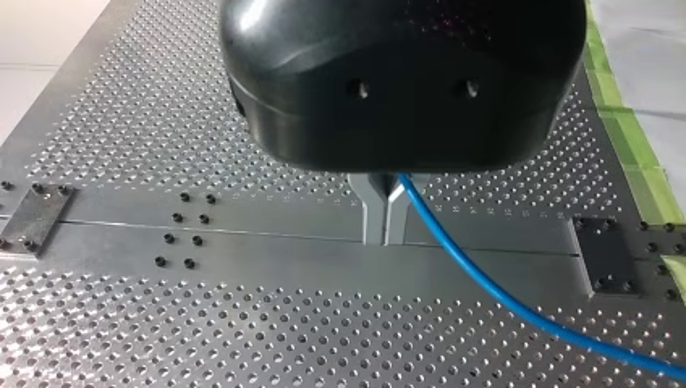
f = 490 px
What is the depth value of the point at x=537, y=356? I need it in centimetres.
About 45.9 centimetres.
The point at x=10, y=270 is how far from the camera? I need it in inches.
About 19.9 inches.
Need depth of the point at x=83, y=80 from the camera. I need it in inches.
About 28.2 inches.
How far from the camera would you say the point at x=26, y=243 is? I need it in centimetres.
About 52.1 centimetres.
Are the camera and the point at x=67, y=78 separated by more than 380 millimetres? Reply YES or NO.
YES.
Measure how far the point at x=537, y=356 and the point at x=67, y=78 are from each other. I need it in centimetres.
About 71.9 centimetres.
